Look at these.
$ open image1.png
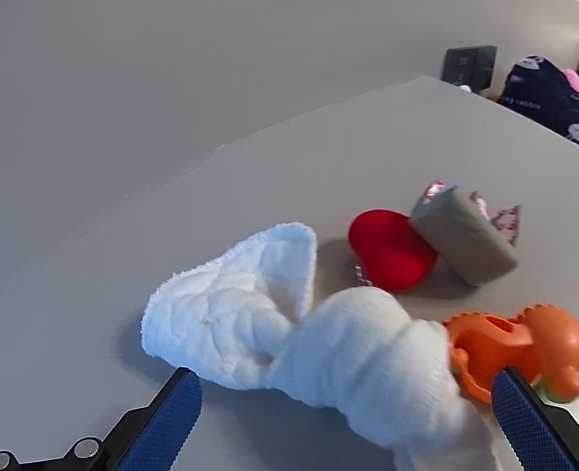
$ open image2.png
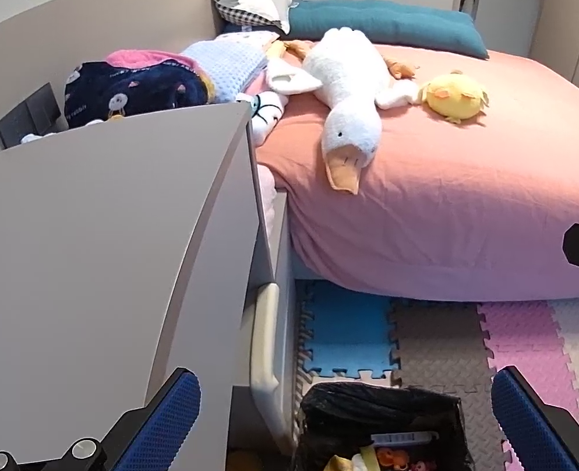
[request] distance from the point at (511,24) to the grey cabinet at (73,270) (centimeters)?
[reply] 447.3
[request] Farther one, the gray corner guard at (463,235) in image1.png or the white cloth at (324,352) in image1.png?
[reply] gray corner guard
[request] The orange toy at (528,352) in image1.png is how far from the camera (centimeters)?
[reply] 12.2
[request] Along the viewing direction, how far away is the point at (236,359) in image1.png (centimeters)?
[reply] 13.1
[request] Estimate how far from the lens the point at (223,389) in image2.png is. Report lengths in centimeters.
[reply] 30.4
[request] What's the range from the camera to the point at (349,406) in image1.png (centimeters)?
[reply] 10.5
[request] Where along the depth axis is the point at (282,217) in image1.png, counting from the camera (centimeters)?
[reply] 22.7
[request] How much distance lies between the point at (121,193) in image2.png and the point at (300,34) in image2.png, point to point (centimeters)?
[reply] 170.6
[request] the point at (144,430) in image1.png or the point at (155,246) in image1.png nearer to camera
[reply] point at (144,430) in image1.png
